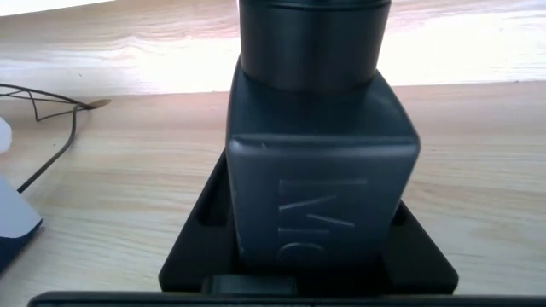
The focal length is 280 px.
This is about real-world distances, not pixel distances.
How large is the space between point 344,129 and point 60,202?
0.322 m

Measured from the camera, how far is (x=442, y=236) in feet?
0.606

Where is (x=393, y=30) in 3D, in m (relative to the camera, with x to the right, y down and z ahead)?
(0.147, -0.150, 0.335)

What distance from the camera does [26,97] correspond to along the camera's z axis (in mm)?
515

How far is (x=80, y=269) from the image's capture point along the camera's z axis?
0.680ft

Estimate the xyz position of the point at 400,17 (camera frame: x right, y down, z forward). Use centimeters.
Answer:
(15.1, -16.0, 32.5)

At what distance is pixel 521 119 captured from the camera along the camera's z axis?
273mm

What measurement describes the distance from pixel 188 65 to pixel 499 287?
45.8cm

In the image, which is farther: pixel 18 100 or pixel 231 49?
pixel 18 100

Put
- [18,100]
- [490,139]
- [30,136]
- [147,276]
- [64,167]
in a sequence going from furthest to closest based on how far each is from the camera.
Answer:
[18,100]
[30,136]
[64,167]
[490,139]
[147,276]

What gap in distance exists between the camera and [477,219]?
0.191m

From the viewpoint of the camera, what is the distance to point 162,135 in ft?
1.190

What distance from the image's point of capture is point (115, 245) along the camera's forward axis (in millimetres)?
222

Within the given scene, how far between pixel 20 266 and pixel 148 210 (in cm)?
9.9

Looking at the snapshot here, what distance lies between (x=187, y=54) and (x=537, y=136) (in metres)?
0.449

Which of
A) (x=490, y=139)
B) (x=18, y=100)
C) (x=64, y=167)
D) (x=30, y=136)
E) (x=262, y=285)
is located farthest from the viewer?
(x=18, y=100)

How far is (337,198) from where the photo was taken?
0.190 feet

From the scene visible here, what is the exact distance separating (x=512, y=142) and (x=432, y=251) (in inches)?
9.84

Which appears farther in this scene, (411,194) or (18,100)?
(18,100)

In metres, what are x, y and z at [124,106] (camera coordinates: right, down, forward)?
(-0.252, -0.082, 0.474)

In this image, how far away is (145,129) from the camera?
0.389m
